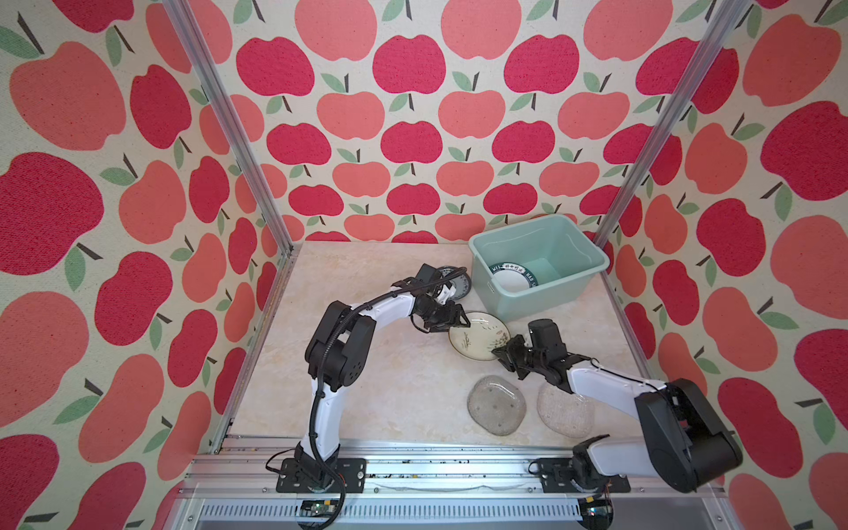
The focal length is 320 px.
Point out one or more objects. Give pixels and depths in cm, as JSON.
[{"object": "grey glass plate", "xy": [496, 405], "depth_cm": 86.7}]
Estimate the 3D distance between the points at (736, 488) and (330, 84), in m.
1.363
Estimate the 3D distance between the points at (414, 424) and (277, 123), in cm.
90.7
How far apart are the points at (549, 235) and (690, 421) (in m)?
0.695
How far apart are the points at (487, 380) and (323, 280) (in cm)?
64.4
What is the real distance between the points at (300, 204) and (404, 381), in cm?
69.7
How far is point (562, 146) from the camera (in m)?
0.980
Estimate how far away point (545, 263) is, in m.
1.179
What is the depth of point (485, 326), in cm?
97.1
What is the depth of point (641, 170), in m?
0.987
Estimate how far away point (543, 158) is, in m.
1.017
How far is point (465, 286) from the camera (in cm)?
111.0
